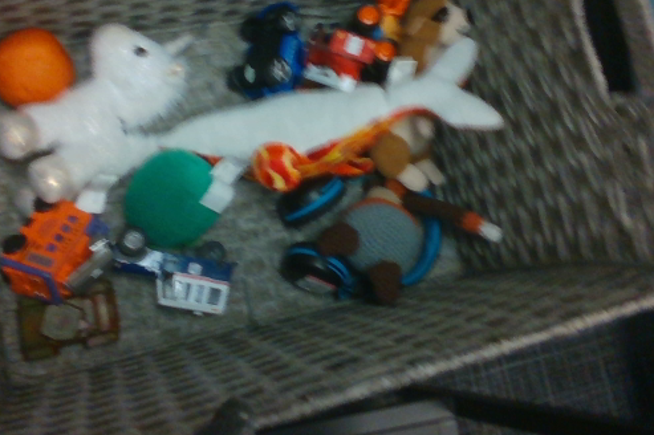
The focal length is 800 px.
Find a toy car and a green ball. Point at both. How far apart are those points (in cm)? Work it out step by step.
Toy car: at (60, 251), depth ≈ 82.5 cm
Green ball: at (166, 191), depth ≈ 87.5 cm
Gap across the image ≈ 11.5 cm
Depth gap = 87.5 - 82.5 = 5.0 cm
Total distance = sqrt(gap across the image^2 + depth gap^2) = sqrt(11.5^2 + 5.0^2) = 12.5 cm
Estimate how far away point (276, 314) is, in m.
0.927
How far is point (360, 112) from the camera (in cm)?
87.6
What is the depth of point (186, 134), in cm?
90.7
